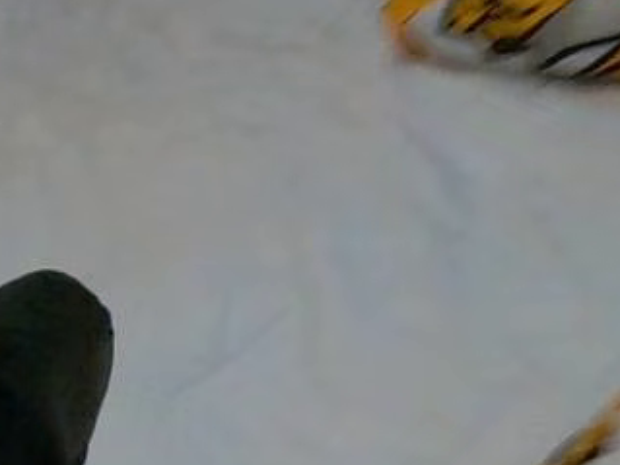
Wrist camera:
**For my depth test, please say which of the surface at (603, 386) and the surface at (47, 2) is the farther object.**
the surface at (47, 2)

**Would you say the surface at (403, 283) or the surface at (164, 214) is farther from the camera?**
the surface at (164, 214)

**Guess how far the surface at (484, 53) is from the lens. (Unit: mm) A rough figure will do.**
551 millimeters

